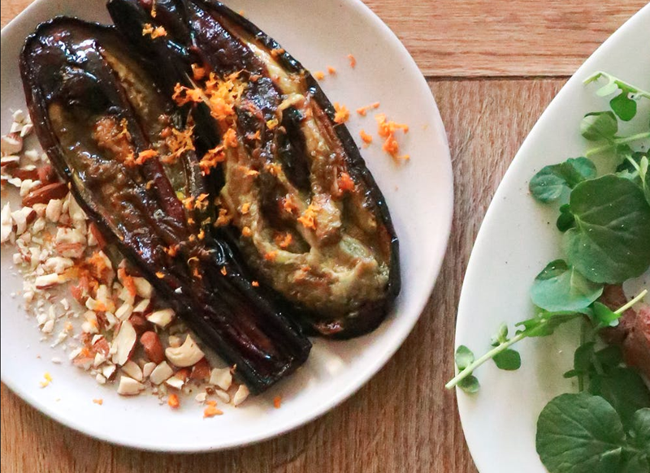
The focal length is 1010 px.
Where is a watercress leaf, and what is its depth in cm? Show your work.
Position in the image: (563, 288)
Opposite edges: (532, 285), (602, 292)
Apparent span = √((602 - 532)² + (292 - 285)²) = 70 px
Actual span ≈ 2.9 cm
Distance from the camera = focal length × actual span / apparent span = 1010 × 2.9 / 70 = 41.8 cm
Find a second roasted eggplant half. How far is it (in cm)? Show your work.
Position in the image: (150, 190)
Opposite edges: (40, 27), (274, 381)
Apparent span = √((274 - 40)² + (381 - 27)²) = 424 px
Actual span ≈ 18.2 cm
Distance from the camera = focal length × actual span / apparent span = 1010 × 18.2 / 424 = 43.4 cm
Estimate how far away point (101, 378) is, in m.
0.45
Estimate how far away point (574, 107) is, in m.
0.42
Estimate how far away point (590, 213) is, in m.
0.41
